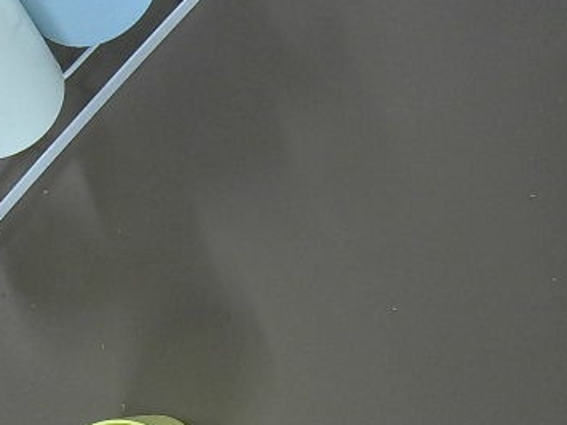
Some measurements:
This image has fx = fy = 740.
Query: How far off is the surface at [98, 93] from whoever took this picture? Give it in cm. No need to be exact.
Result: Roughly 44 cm.
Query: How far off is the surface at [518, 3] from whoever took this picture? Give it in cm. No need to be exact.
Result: Roughly 44 cm.
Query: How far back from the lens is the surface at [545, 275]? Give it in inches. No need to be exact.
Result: Roughly 17 in.
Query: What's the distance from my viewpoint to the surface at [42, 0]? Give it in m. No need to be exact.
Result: Roughly 0.34 m.
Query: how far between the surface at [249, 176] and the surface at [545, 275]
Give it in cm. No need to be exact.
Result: Roughly 18 cm.
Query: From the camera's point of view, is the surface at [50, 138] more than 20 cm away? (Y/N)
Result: Y.
